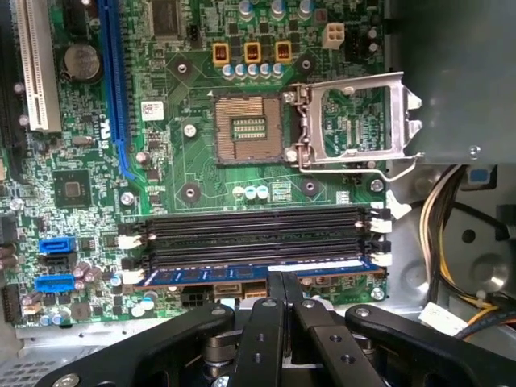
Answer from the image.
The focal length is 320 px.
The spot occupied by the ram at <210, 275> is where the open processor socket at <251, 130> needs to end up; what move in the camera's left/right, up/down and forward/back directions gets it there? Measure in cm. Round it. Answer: Left by 2 centimeters; down by 9 centimeters; back by 1 centimeter
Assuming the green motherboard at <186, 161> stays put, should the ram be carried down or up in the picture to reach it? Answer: Up
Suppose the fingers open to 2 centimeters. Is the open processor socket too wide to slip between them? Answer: Yes
